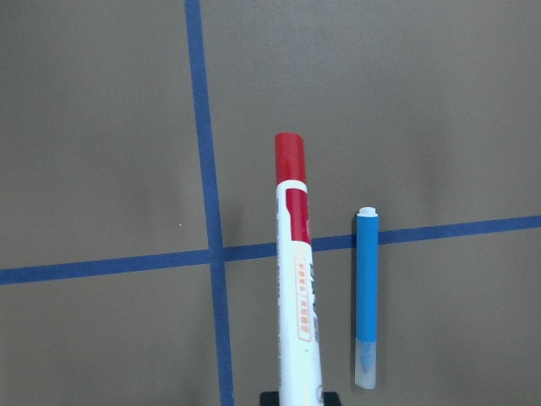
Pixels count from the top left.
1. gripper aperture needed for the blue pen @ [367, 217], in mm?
15 mm
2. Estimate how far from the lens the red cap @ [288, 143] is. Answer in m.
0.181 m
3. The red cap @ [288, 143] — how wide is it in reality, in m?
0.013 m
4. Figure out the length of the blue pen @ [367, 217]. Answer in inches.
5.3 in
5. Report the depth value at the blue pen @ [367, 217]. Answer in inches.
11.1 in
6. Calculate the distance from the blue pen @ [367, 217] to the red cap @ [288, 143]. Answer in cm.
12.3 cm
